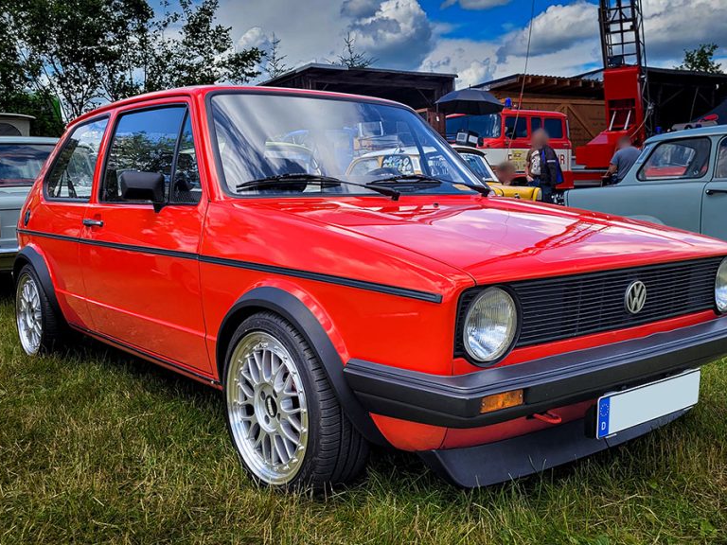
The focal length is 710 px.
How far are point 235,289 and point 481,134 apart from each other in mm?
12412

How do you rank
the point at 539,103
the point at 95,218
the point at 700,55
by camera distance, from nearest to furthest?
the point at 95,218
the point at 539,103
the point at 700,55

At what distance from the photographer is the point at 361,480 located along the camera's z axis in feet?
8.45

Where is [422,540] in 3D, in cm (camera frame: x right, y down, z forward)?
(18, 80, 213)

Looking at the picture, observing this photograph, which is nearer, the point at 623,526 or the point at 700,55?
the point at 623,526

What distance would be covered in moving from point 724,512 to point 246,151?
2.18 m

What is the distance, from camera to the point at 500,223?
255 centimetres

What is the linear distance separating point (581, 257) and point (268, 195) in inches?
48.9

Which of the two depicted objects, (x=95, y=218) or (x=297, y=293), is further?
(x=95, y=218)

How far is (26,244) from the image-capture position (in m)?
4.43

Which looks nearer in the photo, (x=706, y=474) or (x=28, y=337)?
(x=706, y=474)

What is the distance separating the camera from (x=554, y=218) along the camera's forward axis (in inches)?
110

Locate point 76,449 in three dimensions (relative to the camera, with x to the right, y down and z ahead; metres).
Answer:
(-1.16, 0.71, 2.88)

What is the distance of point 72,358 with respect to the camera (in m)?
4.33

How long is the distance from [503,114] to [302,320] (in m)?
12.8

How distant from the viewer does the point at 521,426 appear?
7.18 ft

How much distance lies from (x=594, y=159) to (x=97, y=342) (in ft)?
42.0

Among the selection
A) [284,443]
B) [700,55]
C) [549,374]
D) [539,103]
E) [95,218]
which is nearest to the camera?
[549,374]

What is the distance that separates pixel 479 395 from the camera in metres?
1.90

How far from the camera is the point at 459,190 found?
10.9 ft

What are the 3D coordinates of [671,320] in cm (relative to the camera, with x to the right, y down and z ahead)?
(111, 17, 257)

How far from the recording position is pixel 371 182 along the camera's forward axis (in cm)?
308

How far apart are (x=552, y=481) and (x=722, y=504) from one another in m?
0.55
